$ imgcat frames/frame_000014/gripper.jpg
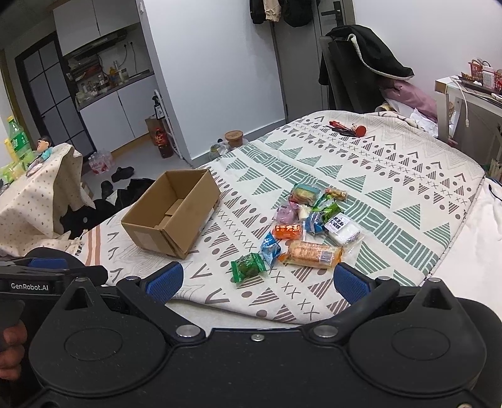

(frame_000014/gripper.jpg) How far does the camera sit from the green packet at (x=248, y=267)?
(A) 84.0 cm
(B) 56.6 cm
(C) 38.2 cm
(C)
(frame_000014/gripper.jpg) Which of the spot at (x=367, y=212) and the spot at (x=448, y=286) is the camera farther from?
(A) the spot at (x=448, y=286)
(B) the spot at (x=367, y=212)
(B)
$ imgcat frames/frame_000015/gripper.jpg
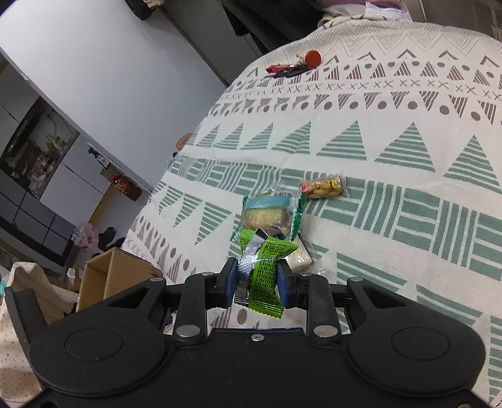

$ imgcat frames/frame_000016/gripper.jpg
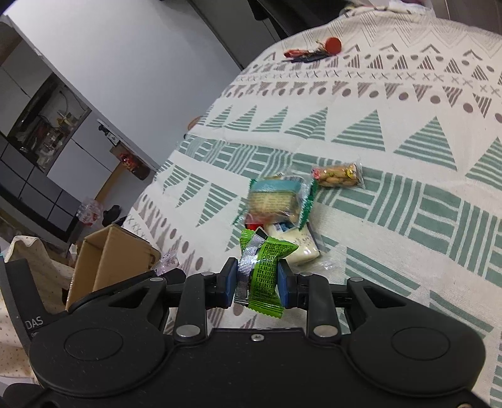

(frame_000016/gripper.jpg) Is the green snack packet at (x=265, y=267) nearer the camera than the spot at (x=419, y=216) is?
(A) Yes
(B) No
(A)
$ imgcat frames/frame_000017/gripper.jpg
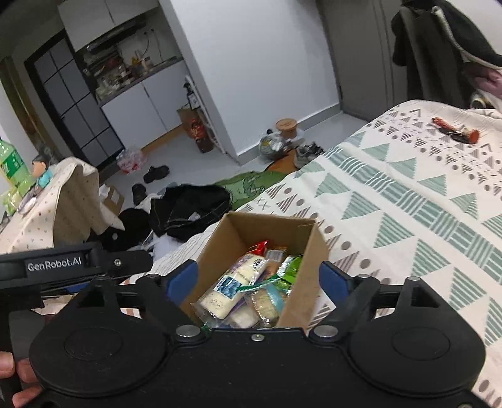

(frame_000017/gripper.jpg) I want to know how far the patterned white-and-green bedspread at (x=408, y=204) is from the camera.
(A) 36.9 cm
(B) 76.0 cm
(A)
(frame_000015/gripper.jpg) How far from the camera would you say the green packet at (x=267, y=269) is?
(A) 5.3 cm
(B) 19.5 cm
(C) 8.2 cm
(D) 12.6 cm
(D)
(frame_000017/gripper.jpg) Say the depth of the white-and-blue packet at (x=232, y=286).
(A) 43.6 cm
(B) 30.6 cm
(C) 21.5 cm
(B)
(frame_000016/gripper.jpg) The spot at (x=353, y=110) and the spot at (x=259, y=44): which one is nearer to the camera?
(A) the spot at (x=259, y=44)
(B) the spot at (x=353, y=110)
(B)
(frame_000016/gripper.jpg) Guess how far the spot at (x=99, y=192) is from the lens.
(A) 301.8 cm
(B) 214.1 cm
(B)
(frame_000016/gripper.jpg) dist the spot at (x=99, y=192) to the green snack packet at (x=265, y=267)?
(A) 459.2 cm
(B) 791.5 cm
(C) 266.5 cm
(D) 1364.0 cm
(C)
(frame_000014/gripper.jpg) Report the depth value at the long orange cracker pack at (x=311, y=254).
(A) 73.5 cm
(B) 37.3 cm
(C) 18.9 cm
(B)
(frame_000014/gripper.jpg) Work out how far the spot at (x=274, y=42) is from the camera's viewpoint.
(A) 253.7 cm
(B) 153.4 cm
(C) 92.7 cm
(B)
